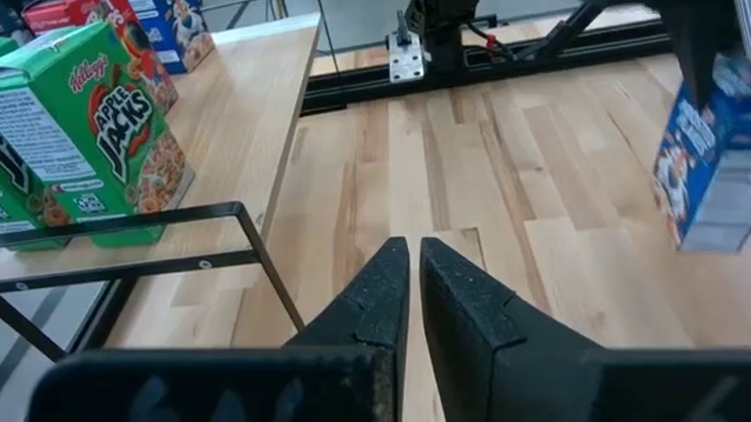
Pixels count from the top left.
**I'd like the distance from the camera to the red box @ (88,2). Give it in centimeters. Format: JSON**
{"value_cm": 34.7}

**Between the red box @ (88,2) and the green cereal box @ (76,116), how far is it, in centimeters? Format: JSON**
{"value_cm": 17.0}

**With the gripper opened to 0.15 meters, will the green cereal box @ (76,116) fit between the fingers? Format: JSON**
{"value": true}

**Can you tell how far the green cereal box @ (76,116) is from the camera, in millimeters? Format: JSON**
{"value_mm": 233}

